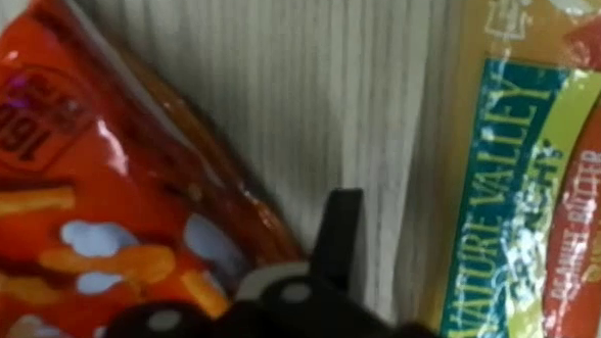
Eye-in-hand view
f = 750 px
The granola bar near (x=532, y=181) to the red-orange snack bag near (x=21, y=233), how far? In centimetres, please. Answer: roughly 10 centimetres
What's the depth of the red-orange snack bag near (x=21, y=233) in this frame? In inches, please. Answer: roughly 6 inches
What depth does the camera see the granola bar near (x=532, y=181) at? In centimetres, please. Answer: roughly 15 centimetres
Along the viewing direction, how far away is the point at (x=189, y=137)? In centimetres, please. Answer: roughly 16 centimetres
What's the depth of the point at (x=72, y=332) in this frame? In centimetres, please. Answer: roughly 14 centimetres
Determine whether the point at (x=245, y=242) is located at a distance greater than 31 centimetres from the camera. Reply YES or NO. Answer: NO
